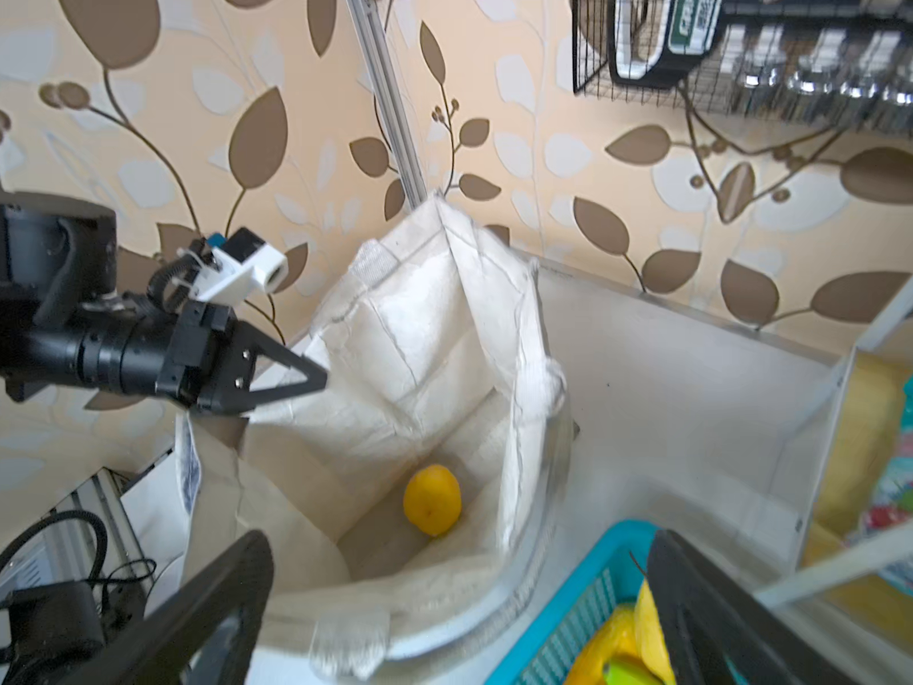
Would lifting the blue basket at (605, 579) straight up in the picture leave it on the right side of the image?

Yes

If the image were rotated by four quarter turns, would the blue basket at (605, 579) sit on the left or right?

Right

